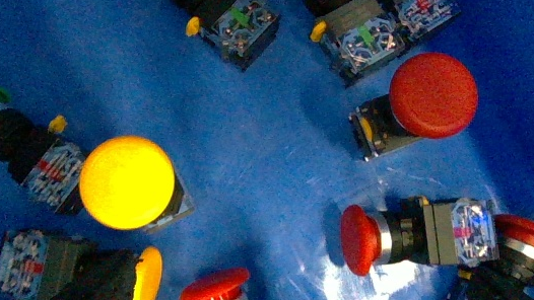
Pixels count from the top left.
What does the yellow cap near [127, 172] measure across? Use mm. Format: JSON
=> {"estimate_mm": 37}
Tell me the distance from the camera to the red-capped button near [434, 91]. Use mm. Format: JSON
=> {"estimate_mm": 171}
what is distance between the red-capped button near [434, 91] and the red button near [217, 289]
Use mm. Format: JSON
=> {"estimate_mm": 134}
For a two-finger grasp, how wide is the red-capped button near [434, 91]? Use mm. Format: JSON
=> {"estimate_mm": 37}
Work out which of the yellow cap near [127, 172] and the red button near [217, 289] is closer to the camera. Format: JSON
=> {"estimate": "yellow cap"}
